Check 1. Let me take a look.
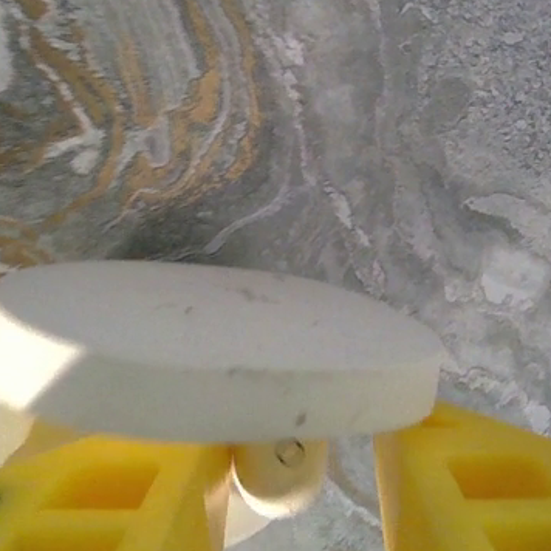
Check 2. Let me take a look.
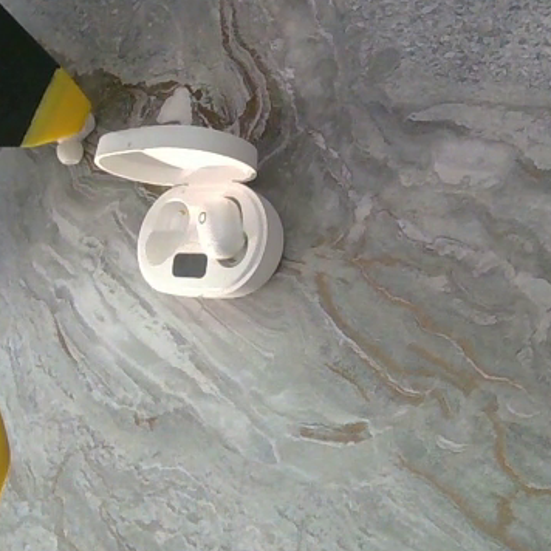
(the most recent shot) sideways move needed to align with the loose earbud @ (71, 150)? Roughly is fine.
Left 4 inches.

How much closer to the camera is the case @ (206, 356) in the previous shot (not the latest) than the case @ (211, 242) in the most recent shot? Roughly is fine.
6 inches.

